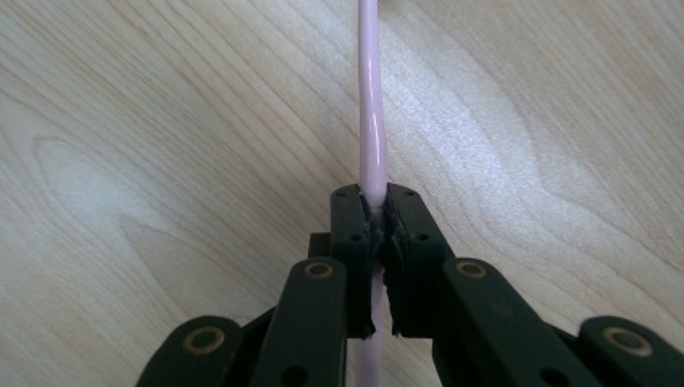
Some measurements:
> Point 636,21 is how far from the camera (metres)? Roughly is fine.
0.12 metres
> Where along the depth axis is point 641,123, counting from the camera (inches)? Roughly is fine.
5 inches
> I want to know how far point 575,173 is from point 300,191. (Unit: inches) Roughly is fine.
4 inches
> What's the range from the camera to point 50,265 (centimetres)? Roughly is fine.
14 centimetres
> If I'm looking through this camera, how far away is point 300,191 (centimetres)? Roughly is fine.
13 centimetres
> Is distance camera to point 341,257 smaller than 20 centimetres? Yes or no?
yes
